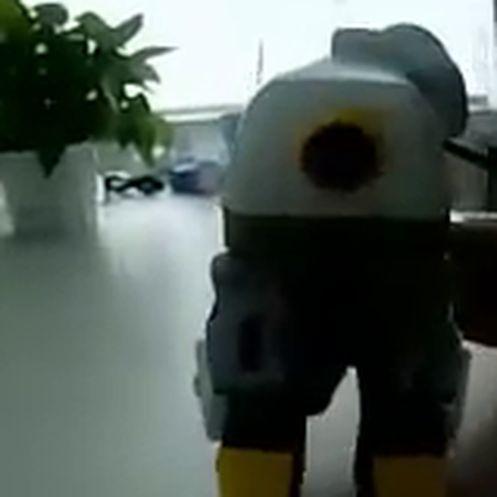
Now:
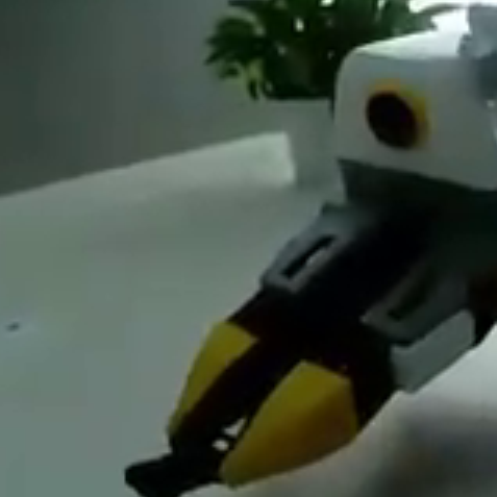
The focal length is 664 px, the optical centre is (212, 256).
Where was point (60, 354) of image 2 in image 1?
out of view
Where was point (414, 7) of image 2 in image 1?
[125, 52]
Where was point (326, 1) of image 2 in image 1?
[39, 50]
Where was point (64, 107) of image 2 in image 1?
out of view
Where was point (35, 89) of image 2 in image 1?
out of view
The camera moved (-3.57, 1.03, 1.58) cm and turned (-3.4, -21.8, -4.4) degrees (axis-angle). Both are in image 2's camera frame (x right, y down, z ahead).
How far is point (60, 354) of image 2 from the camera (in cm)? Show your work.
Same point in image 1: out of view, so can't triangulate
Depth ≈ 40.1 cm
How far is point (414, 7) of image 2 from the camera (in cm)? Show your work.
Same point in image 1: (125, 52)
Lens distortion: too large to triangulate
Depth ≈ 86.1 cm
